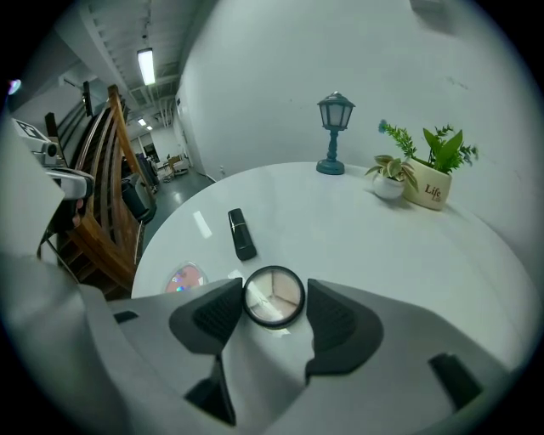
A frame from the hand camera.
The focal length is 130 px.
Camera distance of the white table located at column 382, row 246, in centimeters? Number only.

13.0

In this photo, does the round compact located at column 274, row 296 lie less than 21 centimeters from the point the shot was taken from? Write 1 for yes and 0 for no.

1

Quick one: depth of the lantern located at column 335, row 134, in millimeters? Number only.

262

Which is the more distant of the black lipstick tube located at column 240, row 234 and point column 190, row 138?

point column 190, row 138

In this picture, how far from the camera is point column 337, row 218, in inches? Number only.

6.9

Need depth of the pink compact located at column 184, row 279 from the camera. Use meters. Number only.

0.118

